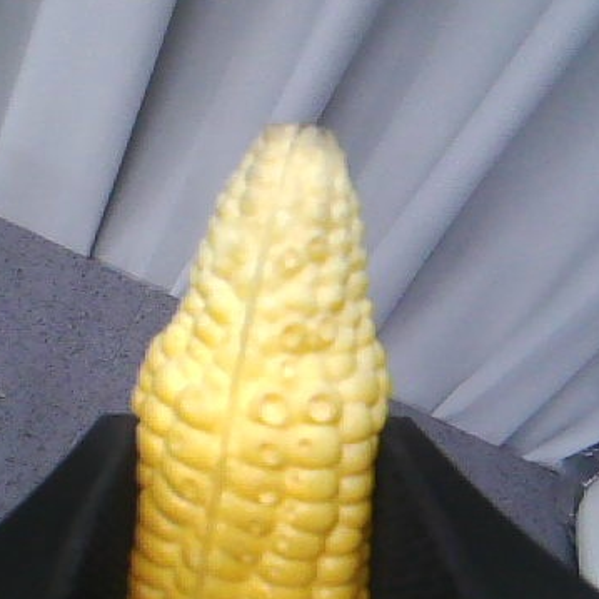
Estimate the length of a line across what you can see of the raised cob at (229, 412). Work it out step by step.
Physical size ~ 3.4 cm
Edge pixels: (134, 410), (386, 416)
Apparent size = sqrt((386 - 134)**2 + (416 - 410)**2) = 252 px
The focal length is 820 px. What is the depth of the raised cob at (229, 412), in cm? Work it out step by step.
Distance = focal length * physical size / apparent size = 820 * 3.4 / 252 = 11.1 cm
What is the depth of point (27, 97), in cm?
60.1
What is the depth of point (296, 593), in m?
0.108
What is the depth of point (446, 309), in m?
0.670
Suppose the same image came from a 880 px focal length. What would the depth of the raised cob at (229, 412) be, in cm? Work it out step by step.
Distance = focal length * physical size / apparent size = 880 * 3.4 / 252 = 11.9 cm
